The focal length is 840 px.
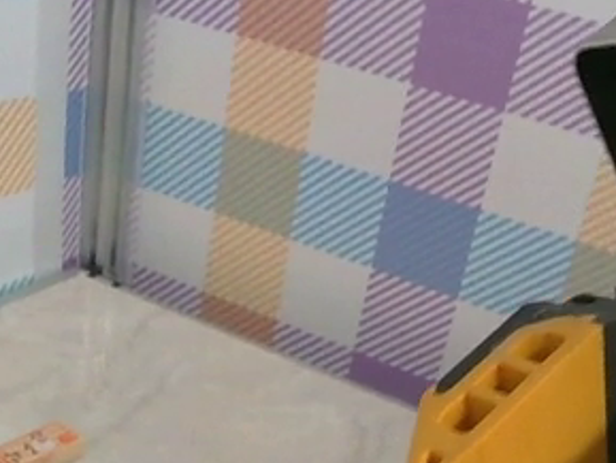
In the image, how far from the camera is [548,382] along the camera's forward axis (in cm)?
16.6

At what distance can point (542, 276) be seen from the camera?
71.0 centimetres

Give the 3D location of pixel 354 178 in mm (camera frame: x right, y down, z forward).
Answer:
(45, -49, 776)

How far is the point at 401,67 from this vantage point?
2.387 ft

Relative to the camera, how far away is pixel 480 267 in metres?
0.736

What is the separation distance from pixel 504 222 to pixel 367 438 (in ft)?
0.717

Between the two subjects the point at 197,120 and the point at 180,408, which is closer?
the point at 180,408

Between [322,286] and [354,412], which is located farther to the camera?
[322,286]

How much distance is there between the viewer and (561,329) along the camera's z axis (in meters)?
0.178

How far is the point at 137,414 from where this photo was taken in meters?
0.649

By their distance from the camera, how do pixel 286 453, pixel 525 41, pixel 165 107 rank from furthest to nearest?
pixel 165 107, pixel 525 41, pixel 286 453

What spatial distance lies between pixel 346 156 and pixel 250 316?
0.205 m

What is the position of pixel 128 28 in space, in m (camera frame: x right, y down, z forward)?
(-0.165, -0.190, 0.826)

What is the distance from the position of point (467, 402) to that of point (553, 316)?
30mm

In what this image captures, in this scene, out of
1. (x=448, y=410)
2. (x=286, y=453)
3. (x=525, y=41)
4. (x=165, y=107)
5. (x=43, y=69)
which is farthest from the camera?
(x=165, y=107)

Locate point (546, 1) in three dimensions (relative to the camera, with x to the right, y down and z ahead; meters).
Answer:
(0.190, -0.183, 0.653)

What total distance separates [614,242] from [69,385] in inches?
17.80

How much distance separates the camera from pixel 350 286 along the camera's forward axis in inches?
31.73

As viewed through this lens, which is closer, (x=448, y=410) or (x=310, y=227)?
(x=448, y=410)

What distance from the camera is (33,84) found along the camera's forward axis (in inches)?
31.09

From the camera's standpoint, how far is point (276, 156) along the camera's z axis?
811 mm

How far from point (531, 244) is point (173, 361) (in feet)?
1.055

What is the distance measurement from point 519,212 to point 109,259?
0.438 metres
